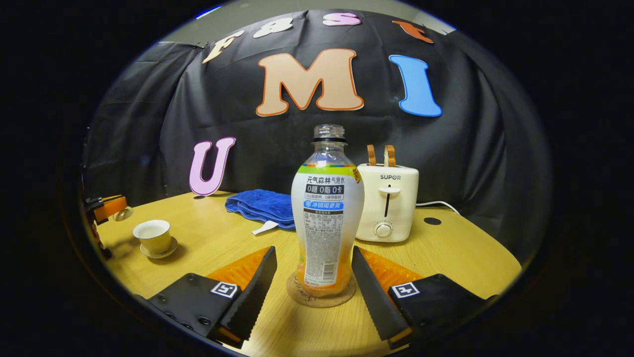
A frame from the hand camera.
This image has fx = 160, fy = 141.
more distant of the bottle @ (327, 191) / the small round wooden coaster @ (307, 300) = small round wooden coaster
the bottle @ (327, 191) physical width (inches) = 2.2
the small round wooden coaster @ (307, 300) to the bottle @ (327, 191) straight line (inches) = 6.4
